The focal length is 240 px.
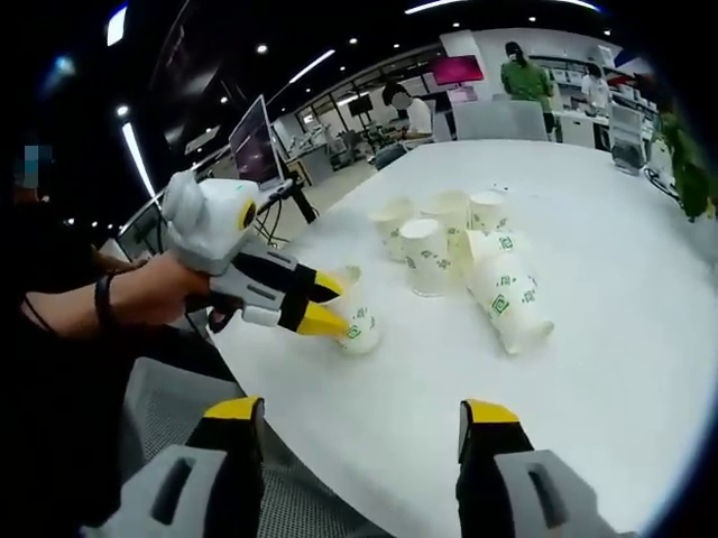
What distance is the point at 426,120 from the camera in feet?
4.864

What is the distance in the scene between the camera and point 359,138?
15.040ft

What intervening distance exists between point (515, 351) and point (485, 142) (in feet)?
3.187

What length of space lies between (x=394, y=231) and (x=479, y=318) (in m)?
0.173

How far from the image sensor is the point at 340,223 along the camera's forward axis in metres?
0.589

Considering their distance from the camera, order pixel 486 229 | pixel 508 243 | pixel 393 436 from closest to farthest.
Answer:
pixel 393 436, pixel 508 243, pixel 486 229

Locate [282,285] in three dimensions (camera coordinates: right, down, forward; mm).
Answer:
(-79, -2, 230)

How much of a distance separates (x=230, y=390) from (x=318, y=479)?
20.2 cm

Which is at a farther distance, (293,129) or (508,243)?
(293,129)

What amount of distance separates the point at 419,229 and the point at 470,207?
0.088 meters

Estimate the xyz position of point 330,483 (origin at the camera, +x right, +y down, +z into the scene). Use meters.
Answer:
(-0.028, 0.190, 0.167)

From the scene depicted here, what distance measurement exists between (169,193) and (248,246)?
0.103 m

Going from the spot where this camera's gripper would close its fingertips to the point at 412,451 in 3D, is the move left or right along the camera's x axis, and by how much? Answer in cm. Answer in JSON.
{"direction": "right", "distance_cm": 3.6}

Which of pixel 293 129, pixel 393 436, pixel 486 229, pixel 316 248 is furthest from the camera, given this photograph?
pixel 293 129

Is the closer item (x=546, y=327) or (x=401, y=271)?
(x=546, y=327)

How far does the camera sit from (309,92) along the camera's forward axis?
4132mm

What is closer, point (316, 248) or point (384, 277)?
point (384, 277)

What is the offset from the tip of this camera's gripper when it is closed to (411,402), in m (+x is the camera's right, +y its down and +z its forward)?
(0.039, 0.058, 0.079)

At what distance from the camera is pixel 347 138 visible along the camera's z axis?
14.973 ft

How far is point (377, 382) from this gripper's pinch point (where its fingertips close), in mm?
121

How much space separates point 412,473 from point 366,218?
1.710 feet

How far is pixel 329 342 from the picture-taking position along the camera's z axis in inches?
12.14

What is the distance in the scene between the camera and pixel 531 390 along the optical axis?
0.160 meters

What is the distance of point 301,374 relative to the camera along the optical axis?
0.934 feet

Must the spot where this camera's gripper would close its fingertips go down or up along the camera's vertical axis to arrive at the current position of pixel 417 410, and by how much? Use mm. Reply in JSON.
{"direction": "down", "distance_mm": 63}

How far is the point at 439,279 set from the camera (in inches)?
11.14

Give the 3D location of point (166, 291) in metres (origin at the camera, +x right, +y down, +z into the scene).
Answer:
(-0.172, 0.004, 0.158)
